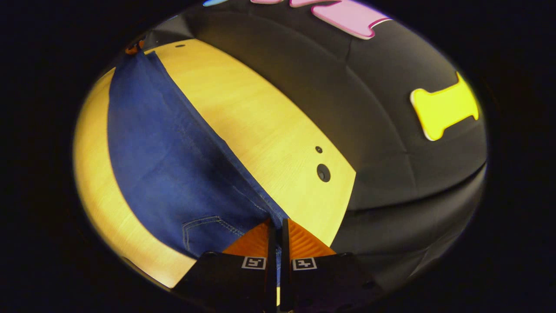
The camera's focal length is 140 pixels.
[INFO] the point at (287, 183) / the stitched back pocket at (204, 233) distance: 0.187 m.
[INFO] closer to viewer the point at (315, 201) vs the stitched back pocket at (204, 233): The stitched back pocket at (204, 233).
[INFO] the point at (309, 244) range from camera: 0.086 m.
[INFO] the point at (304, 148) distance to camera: 0.348 m.
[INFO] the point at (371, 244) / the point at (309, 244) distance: 0.545 m.
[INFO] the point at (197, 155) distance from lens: 0.171 m.
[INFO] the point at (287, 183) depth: 0.275 m.
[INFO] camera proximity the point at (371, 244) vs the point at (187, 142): The point at (187, 142).
